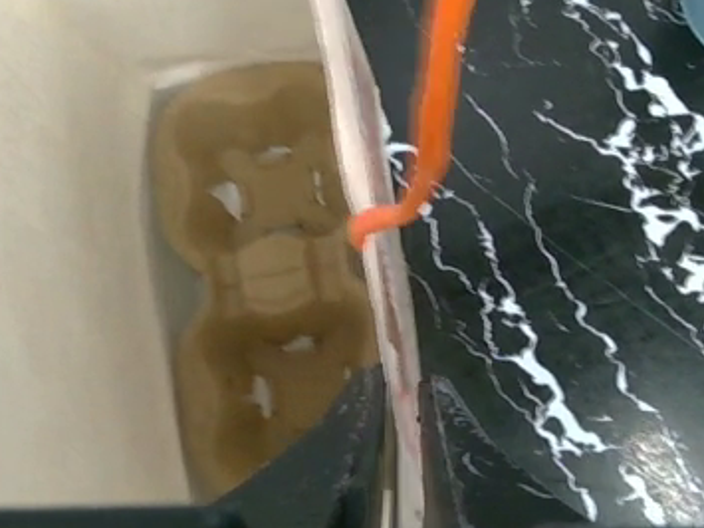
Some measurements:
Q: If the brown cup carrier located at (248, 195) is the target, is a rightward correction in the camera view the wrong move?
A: yes
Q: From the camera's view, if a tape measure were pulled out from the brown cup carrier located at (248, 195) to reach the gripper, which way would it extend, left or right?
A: right
